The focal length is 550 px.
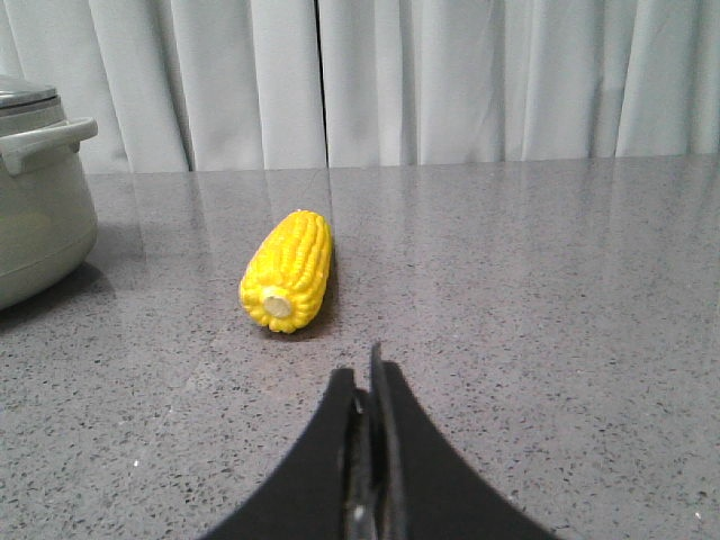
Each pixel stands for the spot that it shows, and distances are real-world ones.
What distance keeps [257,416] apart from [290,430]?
21 millimetres

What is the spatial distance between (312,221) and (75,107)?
524 millimetres

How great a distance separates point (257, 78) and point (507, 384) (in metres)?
0.584

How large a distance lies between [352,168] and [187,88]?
0.809 ft

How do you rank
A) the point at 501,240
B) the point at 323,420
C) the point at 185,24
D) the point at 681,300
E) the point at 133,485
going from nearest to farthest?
the point at 323,420 < the point at 133,485 < the point at 681,300 < the point at 501,240 < the point at 185,24

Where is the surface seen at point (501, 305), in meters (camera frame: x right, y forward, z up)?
(0.096, 0.368, -0.032)

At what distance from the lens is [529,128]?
2.440 ft

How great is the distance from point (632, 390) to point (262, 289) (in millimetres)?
205

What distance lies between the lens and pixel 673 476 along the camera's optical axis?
224 millimetres

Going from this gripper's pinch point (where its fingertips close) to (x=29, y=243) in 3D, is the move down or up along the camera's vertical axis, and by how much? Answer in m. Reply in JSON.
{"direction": "up", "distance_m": 0.041}

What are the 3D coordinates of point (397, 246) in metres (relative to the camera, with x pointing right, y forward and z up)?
(0.036, 0.479, 0.009)

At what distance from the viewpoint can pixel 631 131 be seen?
73.7 centimetres

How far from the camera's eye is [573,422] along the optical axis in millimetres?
258

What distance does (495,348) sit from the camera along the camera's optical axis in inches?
12.60

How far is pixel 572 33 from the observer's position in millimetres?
691

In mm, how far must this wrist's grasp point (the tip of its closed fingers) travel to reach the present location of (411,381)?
182

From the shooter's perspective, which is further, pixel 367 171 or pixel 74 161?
pixel 367 171

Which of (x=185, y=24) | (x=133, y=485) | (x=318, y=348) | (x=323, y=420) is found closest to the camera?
(x=323, y=420)

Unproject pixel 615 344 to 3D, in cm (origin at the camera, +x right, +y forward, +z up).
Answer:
(14.7, 31.7, -5.0)

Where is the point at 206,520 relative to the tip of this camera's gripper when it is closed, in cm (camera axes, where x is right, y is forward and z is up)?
(-6.1, 10.0, -7.0)

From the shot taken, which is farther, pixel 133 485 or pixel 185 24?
pixel 185 24

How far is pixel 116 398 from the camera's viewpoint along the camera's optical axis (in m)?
0.294

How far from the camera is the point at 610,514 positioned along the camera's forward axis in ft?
0.685

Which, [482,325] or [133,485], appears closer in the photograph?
[133,485]

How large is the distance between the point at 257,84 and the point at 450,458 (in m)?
0.739

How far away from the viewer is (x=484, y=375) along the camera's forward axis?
0.971 ft

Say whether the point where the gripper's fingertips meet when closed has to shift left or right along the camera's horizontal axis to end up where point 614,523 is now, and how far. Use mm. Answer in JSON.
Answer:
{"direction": "right", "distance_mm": 92}
